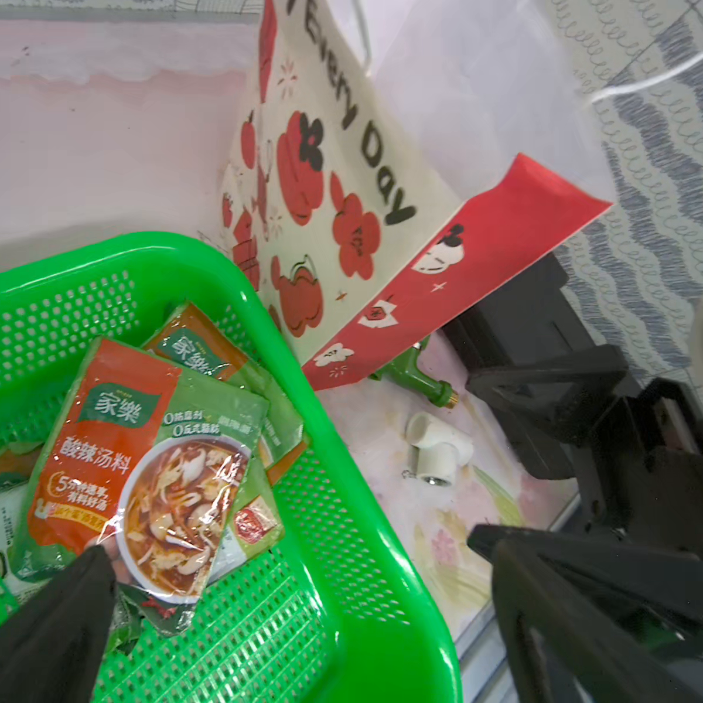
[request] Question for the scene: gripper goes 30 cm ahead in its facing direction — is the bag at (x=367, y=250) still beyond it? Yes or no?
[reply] No
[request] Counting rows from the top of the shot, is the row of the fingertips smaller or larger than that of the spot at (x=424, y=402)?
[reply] Larger
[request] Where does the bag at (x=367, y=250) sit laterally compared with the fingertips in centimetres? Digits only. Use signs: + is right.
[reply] 3.1
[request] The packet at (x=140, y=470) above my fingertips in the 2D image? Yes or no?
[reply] Yes
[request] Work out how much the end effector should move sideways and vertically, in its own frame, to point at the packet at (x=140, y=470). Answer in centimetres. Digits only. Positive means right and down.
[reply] [-10.6, 9.8]
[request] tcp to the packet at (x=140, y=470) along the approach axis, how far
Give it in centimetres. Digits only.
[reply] 13.3
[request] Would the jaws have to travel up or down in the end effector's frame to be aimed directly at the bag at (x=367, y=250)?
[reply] up
